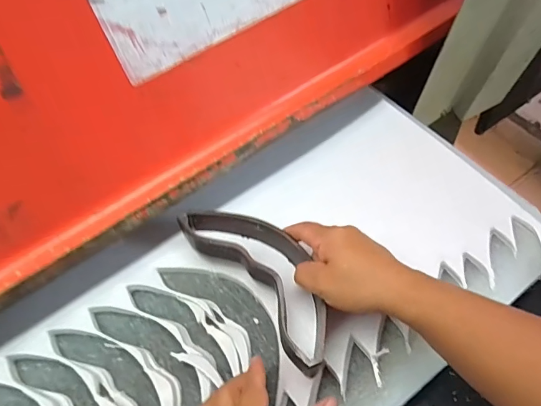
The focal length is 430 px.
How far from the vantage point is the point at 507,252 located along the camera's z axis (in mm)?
436

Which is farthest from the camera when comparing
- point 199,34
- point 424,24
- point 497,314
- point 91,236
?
point 424,24

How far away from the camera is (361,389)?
38.5cm

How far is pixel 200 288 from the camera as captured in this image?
0.47 meters

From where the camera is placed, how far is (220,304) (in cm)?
45.2

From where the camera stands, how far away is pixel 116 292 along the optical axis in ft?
1.52

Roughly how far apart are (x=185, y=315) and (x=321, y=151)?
26.5 centimetres

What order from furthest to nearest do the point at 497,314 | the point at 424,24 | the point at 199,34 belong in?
the point at 424,24
the point at 199,34
the point at 497,314

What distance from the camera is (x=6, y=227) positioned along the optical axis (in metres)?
0.38

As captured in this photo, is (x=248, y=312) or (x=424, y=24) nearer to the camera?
(x=248, y=312)

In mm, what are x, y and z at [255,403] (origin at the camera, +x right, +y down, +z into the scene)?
(-11, 157, 324)

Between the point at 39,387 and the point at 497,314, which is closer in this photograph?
the point at 497,314

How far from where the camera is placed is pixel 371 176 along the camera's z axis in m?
0.54

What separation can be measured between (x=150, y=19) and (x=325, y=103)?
0.714 ft

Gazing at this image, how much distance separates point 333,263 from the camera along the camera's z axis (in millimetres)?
358

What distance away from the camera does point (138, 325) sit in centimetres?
45.0

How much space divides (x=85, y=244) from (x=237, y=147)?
0.17 meters

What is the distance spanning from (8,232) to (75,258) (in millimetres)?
56

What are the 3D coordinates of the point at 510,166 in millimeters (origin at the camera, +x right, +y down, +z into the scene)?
(1049, -156, 1778)

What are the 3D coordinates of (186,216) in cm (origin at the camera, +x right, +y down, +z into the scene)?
(-8.5, 1.6, 45.1)

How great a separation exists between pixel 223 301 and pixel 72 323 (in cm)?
15.2

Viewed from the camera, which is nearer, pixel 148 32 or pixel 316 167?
pixel 148 32

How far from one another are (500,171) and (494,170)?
0.03 m
